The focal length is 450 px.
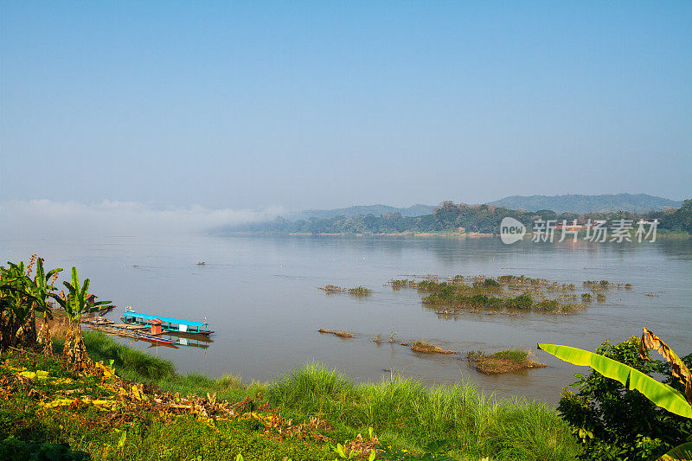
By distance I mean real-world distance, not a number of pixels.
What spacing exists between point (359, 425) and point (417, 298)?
2240cm

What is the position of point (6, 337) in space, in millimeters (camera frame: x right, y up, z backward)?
(-5595, -1768, -7422)

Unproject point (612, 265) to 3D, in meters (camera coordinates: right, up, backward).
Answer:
(27.44, -3.65, -46.31)

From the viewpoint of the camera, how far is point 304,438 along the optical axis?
518 centimetres

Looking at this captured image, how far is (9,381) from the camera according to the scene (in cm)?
545

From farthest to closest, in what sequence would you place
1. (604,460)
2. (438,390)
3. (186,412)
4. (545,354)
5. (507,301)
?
(507,301) → (545,354) → (438,390) → (186,412) → (604,460)

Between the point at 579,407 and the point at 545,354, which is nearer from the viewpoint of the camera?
the point at 579,407

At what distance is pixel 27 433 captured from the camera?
4176 mm

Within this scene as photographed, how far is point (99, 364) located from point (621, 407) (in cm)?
688

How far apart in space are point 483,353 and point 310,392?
9.65 metres

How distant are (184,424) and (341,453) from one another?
244cm

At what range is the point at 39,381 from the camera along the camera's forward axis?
5.66 metres

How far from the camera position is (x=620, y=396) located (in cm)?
435

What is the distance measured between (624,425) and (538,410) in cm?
380

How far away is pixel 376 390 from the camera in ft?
28.2

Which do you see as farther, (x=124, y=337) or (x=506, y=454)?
(x=124, y=337)

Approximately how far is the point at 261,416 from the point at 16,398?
2.69 metres

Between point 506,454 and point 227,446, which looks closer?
point 227,446

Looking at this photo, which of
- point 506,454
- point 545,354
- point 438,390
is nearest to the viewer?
point 506,454

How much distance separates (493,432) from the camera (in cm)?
721

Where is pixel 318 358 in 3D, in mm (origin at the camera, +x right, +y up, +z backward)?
(-1016, -4775, -16797)

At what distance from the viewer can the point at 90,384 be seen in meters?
5.99

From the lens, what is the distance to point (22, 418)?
4.46 m
